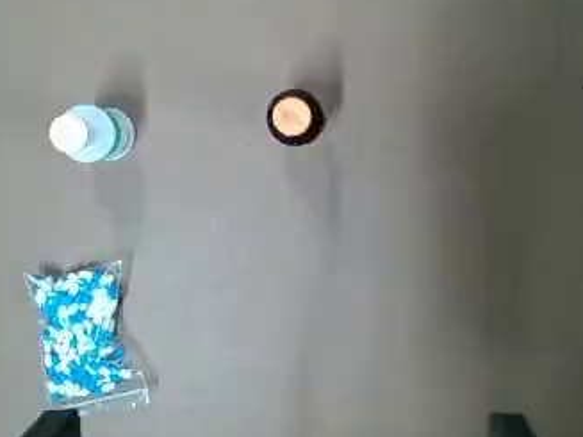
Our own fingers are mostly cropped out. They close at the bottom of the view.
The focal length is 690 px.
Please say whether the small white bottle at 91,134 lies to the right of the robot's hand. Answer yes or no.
no

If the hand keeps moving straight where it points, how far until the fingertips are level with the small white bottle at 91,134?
About 0.39 m, forward only.

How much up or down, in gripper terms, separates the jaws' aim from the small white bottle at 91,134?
Move 0.05 m up.

